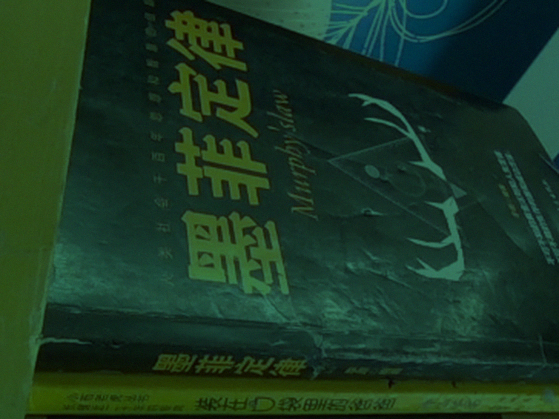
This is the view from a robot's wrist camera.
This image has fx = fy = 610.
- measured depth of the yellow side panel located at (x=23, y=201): 9.2 centimetres.
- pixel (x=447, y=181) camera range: 22.1 centimetres.
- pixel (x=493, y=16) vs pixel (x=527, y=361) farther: Pixel (x=493, y=16).
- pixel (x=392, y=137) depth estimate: 22.5 centimetres.
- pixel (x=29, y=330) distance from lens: 10.0 centimetres.
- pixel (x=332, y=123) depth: 21.4 centimetres.
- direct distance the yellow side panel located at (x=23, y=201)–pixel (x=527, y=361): 14.6 centimetres.
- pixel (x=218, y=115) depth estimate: 19.0 centimetres.
